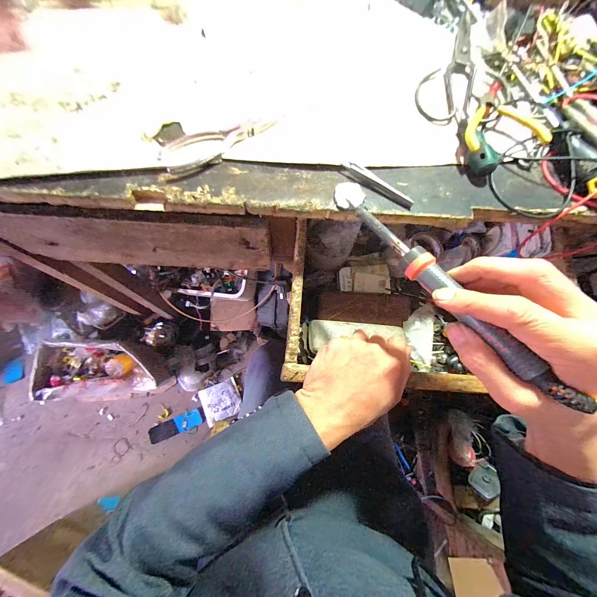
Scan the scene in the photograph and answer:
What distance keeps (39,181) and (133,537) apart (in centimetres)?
34.4

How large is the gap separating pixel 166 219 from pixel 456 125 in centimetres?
38.4

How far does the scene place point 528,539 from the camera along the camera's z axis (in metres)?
0.24

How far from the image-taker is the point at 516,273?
17.3cm

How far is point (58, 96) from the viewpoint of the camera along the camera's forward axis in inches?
11.46

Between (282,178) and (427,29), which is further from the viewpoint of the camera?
(427,29)

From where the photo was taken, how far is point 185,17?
33.7 cm

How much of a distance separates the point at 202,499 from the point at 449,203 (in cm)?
38.6

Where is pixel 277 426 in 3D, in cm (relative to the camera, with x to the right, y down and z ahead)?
(-2.1, 12.7, 25.1)

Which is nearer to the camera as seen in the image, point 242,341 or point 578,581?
point 578,581

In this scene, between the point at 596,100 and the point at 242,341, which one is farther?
the point at 242,341

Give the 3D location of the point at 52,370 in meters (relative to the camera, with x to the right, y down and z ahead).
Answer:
(-0.821, 0.239, 0.843)

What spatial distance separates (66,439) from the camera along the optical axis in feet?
2.81

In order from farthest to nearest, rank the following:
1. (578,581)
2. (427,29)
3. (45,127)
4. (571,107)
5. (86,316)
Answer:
(86,316) → (427,29) → (571,107) → (45,127) → (578,581)

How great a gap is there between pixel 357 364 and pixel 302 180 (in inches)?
8.11

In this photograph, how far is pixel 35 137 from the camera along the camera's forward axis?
0.877 ft

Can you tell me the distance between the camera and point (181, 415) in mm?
913

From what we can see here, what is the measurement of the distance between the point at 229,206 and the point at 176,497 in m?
0.28

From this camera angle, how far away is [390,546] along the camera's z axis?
0.916ft

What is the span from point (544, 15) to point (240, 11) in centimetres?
41.0

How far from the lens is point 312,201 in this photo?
0.27 meters

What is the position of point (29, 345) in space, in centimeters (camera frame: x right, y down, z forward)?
(-98.5, 17.1, 92.5)

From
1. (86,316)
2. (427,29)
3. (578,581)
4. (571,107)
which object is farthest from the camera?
(86,316)
